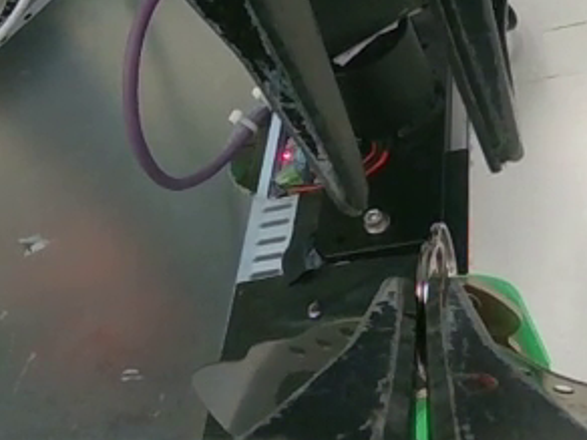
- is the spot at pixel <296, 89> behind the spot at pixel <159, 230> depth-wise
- No
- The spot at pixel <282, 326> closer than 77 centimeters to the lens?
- Yes
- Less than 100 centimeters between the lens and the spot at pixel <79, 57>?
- Yes
